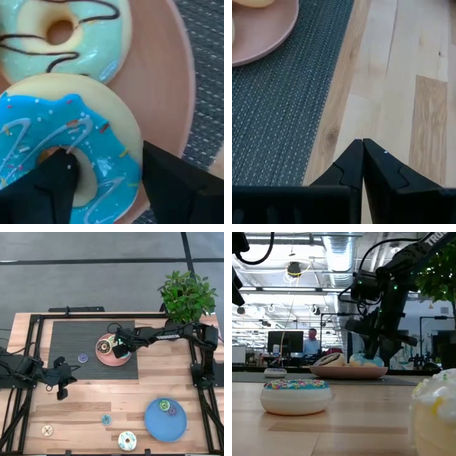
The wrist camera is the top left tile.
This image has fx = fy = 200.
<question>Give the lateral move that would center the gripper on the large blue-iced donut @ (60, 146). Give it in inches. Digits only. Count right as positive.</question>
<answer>-0.9</answer>
